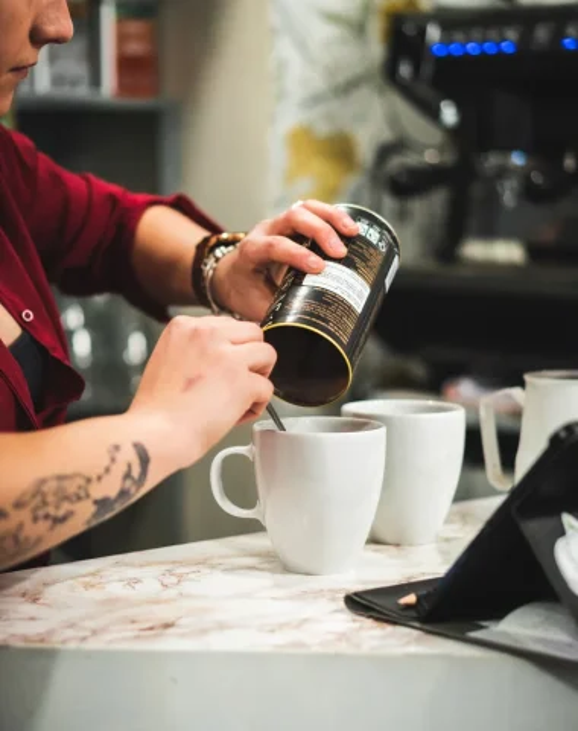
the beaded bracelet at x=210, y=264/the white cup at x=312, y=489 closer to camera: the white cup
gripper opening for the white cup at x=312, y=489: 0.3 ft
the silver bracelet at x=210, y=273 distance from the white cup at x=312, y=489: 1.2 ft
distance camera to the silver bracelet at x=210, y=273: 5.0 ft
